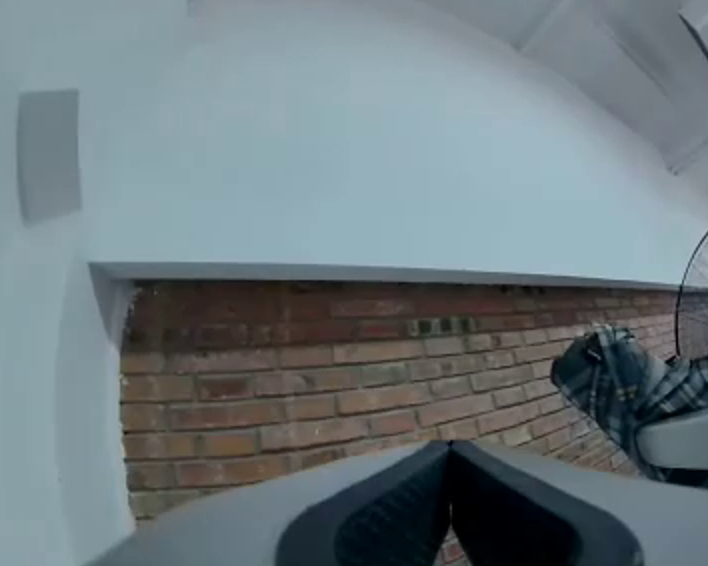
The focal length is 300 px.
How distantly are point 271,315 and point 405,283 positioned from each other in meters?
0.37

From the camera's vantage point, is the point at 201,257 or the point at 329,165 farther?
the point at 329,165

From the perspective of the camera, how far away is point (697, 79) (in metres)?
1.30

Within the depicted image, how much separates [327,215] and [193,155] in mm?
346

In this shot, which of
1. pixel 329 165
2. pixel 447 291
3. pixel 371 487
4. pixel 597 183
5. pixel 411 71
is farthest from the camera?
pixel 597 183

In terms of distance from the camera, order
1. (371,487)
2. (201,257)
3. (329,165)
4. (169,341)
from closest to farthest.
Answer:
(371,487) → (201,257) → (169,341) → (329,165)

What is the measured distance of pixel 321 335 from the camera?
2.444ft

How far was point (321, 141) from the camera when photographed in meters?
0.78

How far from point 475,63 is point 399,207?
114.3 cm

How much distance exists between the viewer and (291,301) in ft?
2.50

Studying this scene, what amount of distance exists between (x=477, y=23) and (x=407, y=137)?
146.5 centimetres

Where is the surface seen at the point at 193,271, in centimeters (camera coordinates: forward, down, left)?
(62.9, -2.5, 33.4)

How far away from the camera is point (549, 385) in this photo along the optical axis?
81.7cm

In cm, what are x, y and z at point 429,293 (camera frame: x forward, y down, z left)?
(85.5, 2.9, -21.4)

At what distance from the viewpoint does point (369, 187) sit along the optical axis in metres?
0.76

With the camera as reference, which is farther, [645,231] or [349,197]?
[645,231]

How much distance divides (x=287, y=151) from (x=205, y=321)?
1.448ft

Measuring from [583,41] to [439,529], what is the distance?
2729mm

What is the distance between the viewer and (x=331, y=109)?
32.85 inches

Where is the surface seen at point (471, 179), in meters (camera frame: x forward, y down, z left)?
(0.876, -0.337, -0.354)

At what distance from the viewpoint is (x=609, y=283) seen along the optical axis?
3.024ft

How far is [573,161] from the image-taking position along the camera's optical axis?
1166 mm

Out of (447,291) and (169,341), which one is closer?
(169,341)
